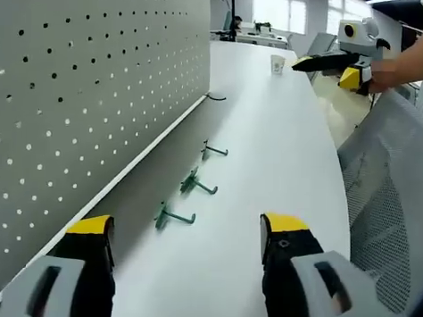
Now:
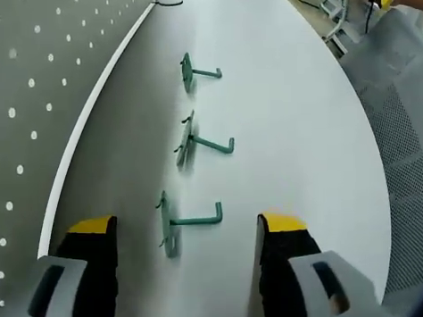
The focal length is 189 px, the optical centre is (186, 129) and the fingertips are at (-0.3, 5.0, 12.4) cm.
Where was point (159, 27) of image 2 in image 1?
[202, 115]
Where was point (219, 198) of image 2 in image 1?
[196, 213]
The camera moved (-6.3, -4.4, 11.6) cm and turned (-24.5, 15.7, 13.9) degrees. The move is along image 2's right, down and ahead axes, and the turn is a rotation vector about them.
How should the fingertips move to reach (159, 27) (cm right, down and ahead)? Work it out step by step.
Same point in image 1: (202, 115)
Lens distortion: too large to triangulate
Estimated depth ≈ 26.1 cm
Right of the camera ≈ -4.2 cm
Down from the camera ≈ -15.8 cm
From the fingertips = (right, down, depth) − fingertips = (-4.2, -15.8, 26.1) − (-0.3, 5.0, 12.4) = (-3.9, -20.8, 13.7) cm
Between the fingers? no
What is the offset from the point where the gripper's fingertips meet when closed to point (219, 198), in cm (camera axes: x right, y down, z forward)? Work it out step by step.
Same point in image 1: (196, 213)
Lens distortion: small
With the camera's turn undone = (196, 213) rotated by (24.5, -15.7, -13.9) degrees = (154, 130)
Disparity in y = 130 − 198 = -68 px
Pixels from centre = 130 − 129 = 1 px
Depth = (focal length × move down − pixels from centre × move ahead) ÷ disparity = (189 × (-4.4) − 1 × 11.6) ÷ (-68) = (-831.6 − 11.6) ÷ (-68) = -843.2 ÷ (-68) = 12.4 cm
Right of the camera ≈ 2.4 cm
Down from the camera ≈ 4.8 cm
From the fingertips = (right, down, depth) − fingertips = (2.4, 4.8, 12.4) − (-0.3, 5.0, 12.4) = (2.7, -0.2, 0.0) cm
Between the fingers? maybe
